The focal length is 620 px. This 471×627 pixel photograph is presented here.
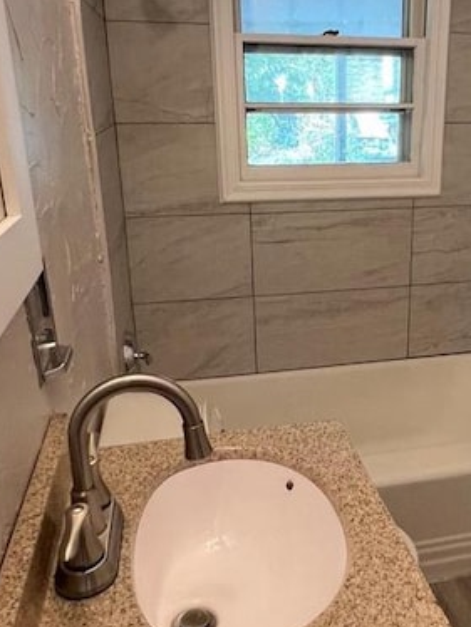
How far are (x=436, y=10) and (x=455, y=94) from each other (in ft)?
1.00

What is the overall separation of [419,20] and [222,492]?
1914mm

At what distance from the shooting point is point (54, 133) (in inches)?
52.4

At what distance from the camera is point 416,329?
2.56 meters

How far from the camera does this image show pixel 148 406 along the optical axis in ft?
5.62

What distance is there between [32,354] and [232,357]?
4.99 ft

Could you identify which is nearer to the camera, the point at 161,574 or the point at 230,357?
the point at 161,574

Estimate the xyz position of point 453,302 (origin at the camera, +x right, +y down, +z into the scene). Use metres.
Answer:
(0.95, -0.05, 2.52)

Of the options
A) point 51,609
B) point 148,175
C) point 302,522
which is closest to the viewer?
point 51,609

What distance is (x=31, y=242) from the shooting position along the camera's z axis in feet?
3.03

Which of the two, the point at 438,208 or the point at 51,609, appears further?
the point at 438,208

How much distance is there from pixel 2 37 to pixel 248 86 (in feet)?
5.01

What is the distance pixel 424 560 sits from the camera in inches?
73.5

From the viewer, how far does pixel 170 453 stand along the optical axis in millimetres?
1177

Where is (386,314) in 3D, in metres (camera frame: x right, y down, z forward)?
(0.65, 0.00, 2.53)

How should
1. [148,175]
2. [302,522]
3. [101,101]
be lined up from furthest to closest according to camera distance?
[148,175], [101,101], [302,522]

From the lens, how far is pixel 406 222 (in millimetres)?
2397

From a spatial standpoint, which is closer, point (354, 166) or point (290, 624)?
point (290, 624)

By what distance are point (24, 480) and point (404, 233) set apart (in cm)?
184

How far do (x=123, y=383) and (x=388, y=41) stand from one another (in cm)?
189

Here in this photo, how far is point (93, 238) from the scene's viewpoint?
1708 mm

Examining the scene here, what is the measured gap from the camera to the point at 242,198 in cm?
233

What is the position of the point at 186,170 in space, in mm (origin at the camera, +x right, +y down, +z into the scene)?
(-154, -523, 2300)
